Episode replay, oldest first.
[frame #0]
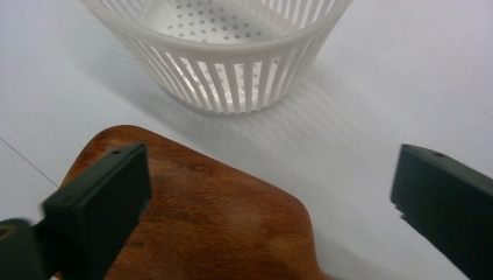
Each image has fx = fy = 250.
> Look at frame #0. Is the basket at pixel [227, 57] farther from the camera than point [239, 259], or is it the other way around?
point [239, 259]
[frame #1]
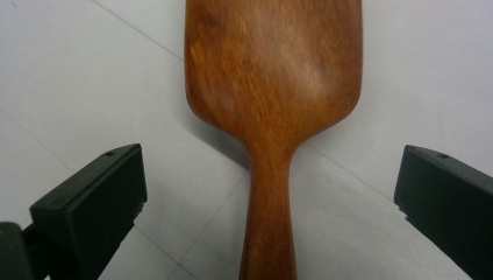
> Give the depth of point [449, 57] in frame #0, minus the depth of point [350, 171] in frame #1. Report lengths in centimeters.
4.1 cm
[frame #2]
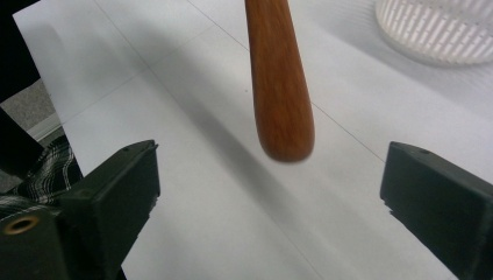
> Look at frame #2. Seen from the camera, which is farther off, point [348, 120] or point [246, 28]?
point [246, 28]
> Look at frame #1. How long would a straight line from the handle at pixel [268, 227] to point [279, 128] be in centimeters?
approx. 4.0 cm
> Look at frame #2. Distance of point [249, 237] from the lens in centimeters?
approx. 18.2 cm
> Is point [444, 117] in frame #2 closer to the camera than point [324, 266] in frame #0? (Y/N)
N
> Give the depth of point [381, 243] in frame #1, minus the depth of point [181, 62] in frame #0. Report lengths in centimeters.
2.6 cm
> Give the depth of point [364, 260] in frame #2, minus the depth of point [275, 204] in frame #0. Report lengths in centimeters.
3.6 cm
